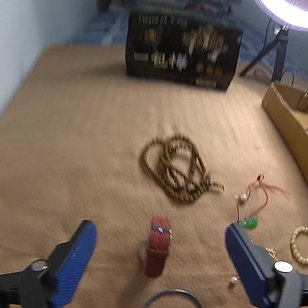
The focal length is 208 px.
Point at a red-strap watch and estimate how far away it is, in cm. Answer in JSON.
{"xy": [158, 247], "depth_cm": 17.5}
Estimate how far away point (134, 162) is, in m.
0.285
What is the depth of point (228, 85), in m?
0.418
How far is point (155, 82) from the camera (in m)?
0.411
